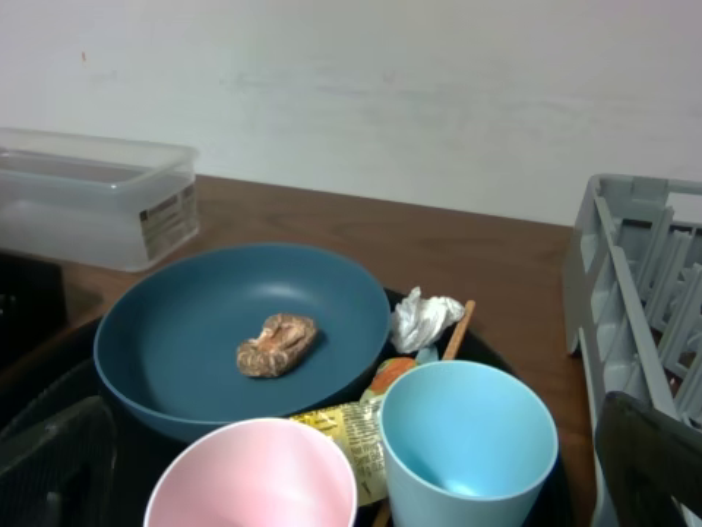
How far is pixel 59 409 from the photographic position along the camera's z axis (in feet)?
1.056

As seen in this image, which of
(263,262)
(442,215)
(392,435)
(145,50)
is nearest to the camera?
(392,435)

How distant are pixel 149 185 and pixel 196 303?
13.5 cm

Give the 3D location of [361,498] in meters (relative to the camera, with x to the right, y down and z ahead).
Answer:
(0.006, 0.118, 0.239)

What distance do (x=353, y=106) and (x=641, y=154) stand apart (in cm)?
33.9

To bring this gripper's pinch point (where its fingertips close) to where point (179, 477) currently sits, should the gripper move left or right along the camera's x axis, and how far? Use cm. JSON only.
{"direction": "left", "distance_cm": 6.9}

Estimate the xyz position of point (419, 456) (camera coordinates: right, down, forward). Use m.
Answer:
(0.036, 0.103, 0.253)

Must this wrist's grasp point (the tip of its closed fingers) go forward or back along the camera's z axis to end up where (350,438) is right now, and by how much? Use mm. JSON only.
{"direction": "forward", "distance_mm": 158}

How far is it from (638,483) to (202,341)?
1.109ft

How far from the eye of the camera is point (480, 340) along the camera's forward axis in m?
0.357

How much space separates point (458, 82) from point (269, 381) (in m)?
0.405

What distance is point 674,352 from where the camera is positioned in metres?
0.337

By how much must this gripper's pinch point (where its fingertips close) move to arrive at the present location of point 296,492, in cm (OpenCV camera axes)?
(-2.6, 7.0, 12.1)

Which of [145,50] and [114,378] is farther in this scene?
[145,50]

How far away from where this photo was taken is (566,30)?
19.15 inches

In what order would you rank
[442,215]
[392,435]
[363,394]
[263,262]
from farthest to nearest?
[442,215] > [263,262] > [363,394] > [392,435]

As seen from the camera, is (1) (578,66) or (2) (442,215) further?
(2) (442,215)

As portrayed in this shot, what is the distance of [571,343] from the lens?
1.219ft

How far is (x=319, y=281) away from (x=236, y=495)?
22.0cm

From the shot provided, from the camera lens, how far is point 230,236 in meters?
0.557

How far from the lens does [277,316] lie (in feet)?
1.204

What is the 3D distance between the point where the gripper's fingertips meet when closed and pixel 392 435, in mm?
146

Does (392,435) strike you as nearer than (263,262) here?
Yes

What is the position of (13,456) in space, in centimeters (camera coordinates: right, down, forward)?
(-4.9, 2.8, 6.9)

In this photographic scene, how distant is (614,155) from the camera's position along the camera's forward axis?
1.720 ft

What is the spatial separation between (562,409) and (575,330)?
0.224 ft

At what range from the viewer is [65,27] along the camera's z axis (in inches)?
27.91
